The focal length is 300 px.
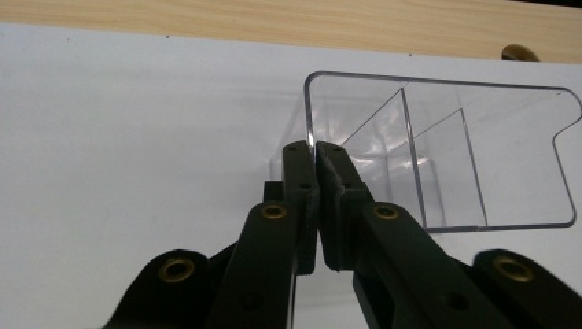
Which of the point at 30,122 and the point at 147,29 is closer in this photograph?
the point at 30,122

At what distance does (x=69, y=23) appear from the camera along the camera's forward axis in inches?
8.90

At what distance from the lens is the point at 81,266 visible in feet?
0.546

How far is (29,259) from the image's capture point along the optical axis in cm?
16.3

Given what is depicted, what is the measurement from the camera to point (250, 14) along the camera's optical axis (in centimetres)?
25.9

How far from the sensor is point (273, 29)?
25.9 cm

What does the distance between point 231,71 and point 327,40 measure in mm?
100

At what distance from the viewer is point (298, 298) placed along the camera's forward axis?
7.16 inches

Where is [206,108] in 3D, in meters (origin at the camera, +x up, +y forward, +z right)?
(0.039, 0.206, -0.059)

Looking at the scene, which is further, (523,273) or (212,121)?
(212,121)

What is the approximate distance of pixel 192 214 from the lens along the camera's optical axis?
185 millimetres

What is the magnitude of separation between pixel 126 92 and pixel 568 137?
365 mm

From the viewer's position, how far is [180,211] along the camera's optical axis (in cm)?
18.4

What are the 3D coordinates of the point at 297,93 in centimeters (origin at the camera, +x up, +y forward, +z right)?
(5.3, 22.3, 0.4)

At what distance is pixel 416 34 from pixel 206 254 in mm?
272

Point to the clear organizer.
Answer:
(481,158)

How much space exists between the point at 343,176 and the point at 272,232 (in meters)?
0.032

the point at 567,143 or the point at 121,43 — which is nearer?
the point at 121,43
